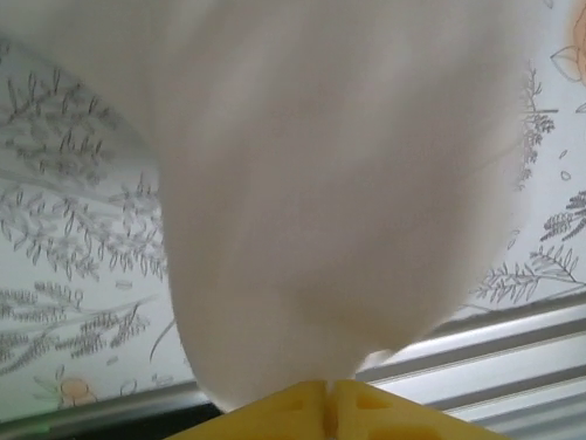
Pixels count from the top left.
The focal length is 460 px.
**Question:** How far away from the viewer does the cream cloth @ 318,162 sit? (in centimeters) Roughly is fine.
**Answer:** 16 centimeters

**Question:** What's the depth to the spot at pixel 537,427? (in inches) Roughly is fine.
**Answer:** 9 inches

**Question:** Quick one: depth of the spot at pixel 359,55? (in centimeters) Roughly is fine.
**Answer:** 15 centimeters

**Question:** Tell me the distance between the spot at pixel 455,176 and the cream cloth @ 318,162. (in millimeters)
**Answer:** 55 millimeters

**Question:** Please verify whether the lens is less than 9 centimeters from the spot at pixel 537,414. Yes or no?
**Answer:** no

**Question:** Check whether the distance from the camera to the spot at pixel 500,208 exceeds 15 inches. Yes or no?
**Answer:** no

